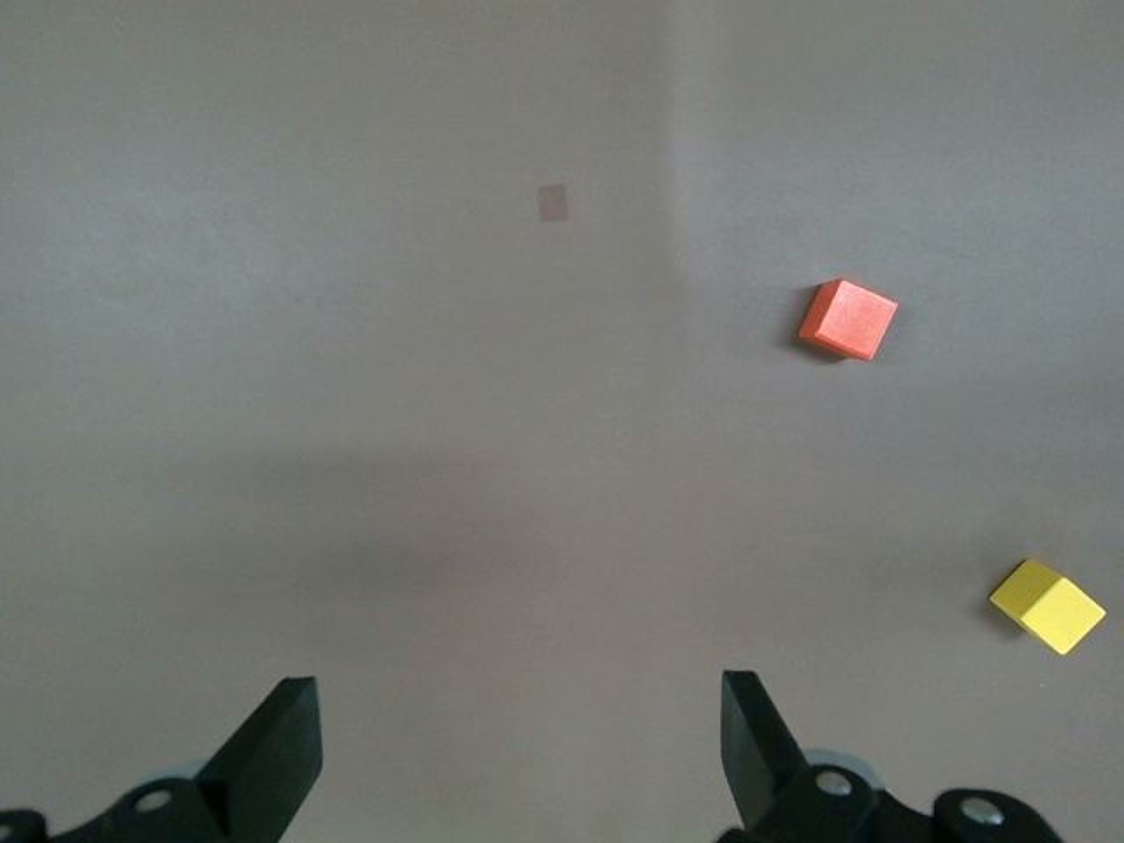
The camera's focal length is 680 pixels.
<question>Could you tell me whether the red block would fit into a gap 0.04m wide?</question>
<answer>No</answer>
